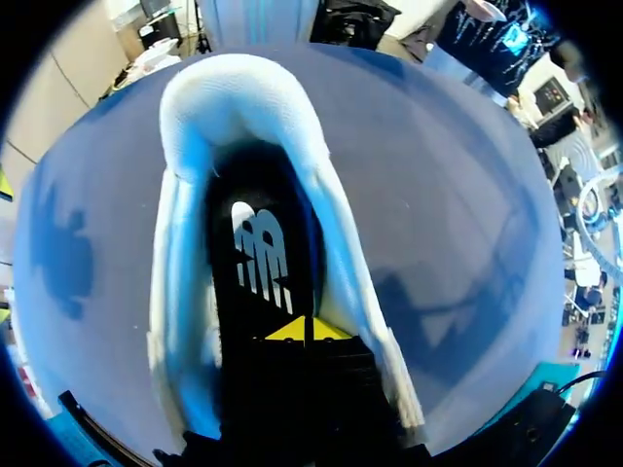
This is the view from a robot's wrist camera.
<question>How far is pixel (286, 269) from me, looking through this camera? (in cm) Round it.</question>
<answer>Approximately 11 cm</answer>
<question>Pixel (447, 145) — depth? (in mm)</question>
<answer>Approximately 192 mm</answer>
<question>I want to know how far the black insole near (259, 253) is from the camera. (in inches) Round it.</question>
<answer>Approximately 4 in</answer>
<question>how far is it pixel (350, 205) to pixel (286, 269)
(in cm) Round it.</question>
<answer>Approximately 8 cm</answer>
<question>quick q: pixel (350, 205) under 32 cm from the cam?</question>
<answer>Yes</answer>
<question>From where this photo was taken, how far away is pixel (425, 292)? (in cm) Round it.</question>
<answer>Approximately 15 cm</answer>
